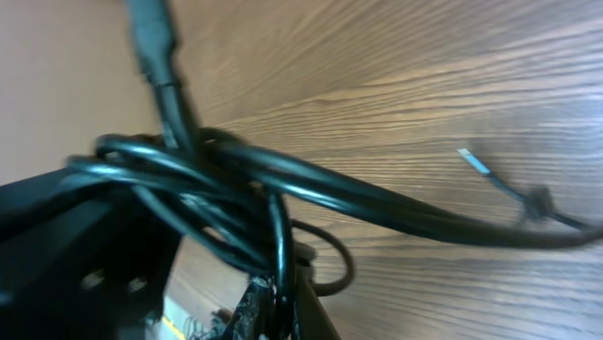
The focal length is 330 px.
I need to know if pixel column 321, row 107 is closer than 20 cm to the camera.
Nope
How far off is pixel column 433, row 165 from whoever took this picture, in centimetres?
32.1 cm
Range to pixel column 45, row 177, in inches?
4.7 in
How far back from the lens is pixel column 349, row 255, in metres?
0.384 m
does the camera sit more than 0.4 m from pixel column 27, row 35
Yep
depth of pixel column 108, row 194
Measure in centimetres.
11.5 cm
